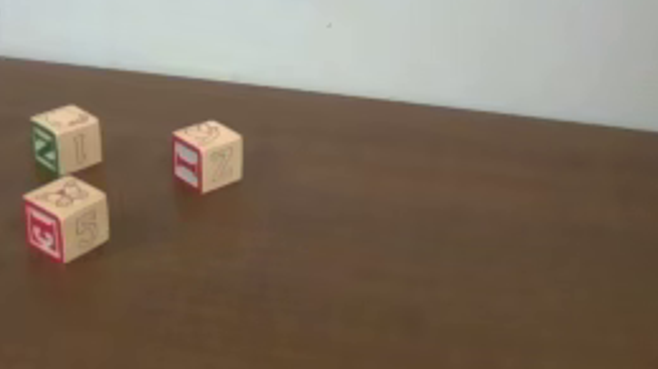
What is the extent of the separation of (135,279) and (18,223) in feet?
0.279

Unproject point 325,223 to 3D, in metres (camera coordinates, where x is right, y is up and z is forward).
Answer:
(-0.002, -0.022, 0.471)

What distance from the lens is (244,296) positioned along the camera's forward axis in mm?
404

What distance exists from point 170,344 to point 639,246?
274 millimetres

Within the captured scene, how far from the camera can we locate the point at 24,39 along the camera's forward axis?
654mm

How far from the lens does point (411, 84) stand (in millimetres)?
633

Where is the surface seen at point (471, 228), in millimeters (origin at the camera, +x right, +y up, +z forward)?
(82, -26, 478)

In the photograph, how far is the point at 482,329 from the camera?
398 mm

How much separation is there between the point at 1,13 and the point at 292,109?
9.93 inches

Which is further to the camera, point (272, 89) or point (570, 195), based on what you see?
point (272, 89)

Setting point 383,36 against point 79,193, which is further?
point 383,36

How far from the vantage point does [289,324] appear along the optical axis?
38.7cm

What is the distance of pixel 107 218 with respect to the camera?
0.455 m

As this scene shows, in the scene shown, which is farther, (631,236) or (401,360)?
(631,236)

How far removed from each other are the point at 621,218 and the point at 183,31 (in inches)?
13.70

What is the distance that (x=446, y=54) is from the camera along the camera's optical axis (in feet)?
2.028

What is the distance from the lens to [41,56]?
0.660 metres

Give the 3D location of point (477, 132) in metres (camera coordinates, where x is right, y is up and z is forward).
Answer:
(0.106, 0.037, 0.597)

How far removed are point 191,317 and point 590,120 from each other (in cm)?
37.7

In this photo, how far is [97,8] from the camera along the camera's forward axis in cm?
63.4

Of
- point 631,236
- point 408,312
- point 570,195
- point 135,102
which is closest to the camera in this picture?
point 408,312

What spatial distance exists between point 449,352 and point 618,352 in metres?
0.082

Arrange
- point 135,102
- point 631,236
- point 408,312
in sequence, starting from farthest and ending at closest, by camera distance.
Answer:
point 135,102, point 631,236, point 408,312
